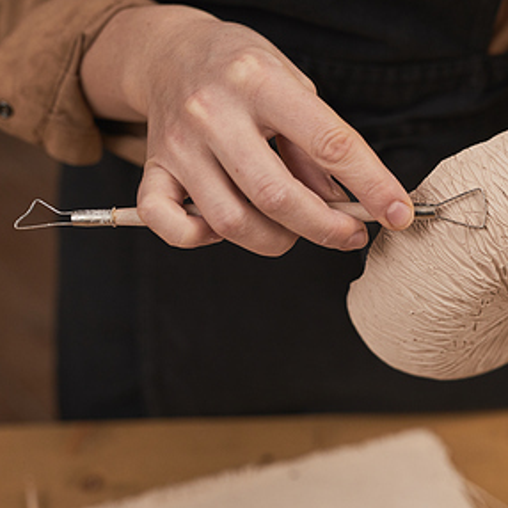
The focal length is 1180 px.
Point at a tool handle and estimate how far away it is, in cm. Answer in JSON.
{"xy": [194, 212], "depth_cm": 49.2}
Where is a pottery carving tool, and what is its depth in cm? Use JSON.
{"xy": [128, 217], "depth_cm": 48.1}
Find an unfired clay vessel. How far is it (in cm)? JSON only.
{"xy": [476, 269], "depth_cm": 49.9}
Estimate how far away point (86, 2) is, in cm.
58.2
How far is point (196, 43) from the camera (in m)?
0.51
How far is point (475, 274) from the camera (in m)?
0.50
